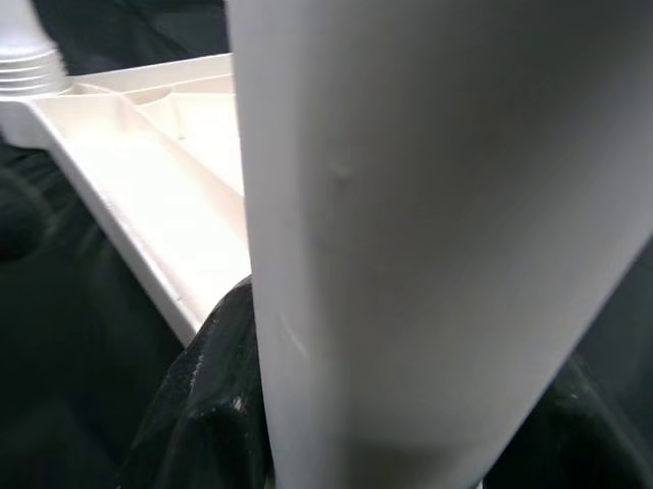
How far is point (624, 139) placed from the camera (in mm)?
43

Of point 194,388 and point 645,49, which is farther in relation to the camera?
point 194,388

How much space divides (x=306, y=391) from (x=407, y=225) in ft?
0.088

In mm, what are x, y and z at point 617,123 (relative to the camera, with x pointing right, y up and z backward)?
(30, 12, -42)

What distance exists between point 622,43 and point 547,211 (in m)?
0.018

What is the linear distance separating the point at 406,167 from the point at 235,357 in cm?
3.8

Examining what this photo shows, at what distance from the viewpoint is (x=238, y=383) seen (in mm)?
58

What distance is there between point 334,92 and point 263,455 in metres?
0.053

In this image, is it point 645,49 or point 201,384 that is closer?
point 645,49

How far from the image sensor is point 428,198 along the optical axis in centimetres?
4.6

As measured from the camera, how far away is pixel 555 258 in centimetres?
5.1

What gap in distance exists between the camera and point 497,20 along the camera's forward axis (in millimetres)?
37

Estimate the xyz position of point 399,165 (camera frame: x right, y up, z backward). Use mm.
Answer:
(8, 8, -45)

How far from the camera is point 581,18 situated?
0.120 ft

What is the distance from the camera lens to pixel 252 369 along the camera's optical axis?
2.36 inches

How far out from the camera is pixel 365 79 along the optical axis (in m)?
0.042

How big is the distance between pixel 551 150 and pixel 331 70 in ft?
0.081

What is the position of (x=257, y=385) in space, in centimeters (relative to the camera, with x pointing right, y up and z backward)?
(-1.0, -2.1, -5.9)

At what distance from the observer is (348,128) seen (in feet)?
0.147
